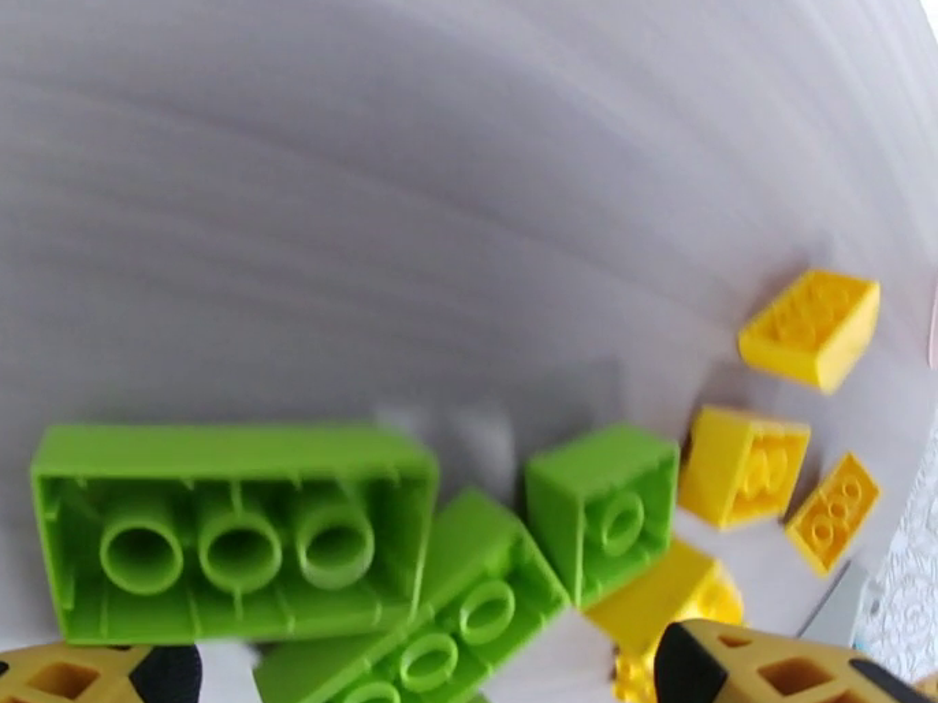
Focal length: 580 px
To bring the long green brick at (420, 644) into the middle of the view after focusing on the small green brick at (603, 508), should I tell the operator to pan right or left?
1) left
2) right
1

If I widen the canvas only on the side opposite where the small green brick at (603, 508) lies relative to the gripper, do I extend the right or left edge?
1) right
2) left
2

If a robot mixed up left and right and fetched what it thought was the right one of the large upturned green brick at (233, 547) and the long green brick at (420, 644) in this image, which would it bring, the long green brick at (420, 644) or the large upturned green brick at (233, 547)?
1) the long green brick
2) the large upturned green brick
2

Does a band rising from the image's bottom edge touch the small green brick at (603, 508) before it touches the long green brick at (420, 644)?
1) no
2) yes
1

